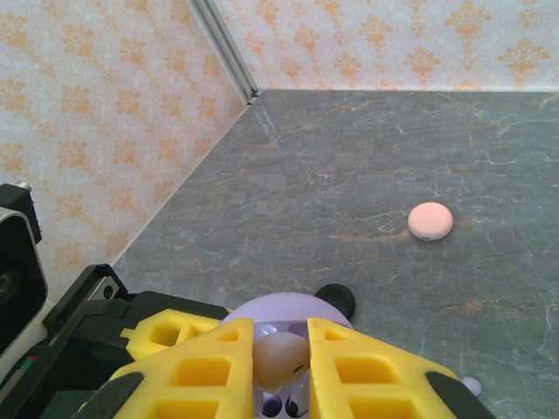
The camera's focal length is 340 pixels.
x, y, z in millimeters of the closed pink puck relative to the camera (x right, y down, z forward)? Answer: (171, 18, 396)
